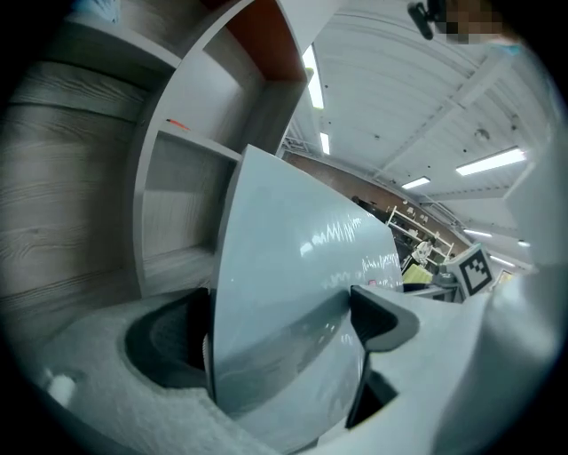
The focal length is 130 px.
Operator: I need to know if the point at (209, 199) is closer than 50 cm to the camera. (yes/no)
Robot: yes
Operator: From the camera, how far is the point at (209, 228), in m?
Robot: about 0.383 m
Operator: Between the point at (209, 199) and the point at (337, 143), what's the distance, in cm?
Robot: about 414.8 cm
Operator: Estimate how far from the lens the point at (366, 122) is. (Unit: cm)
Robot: about 192.2 cm
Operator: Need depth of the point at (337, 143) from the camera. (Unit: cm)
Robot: about 332.3 cm
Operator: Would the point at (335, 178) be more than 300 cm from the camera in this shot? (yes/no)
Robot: yes
